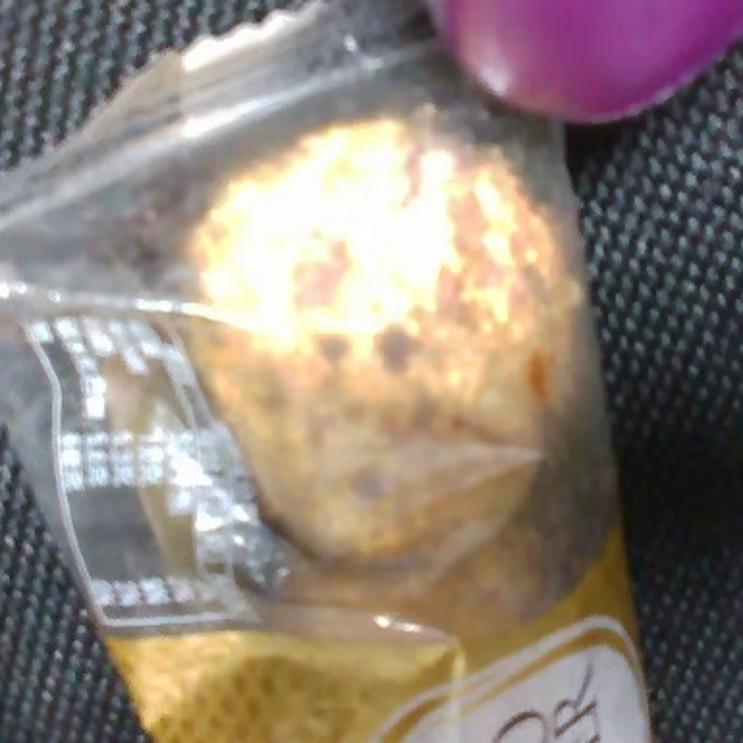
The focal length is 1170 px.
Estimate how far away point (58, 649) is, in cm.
12.7
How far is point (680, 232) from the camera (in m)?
0.111
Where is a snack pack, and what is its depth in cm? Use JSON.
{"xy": [275, 323], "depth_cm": 8.7}
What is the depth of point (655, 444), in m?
0.119
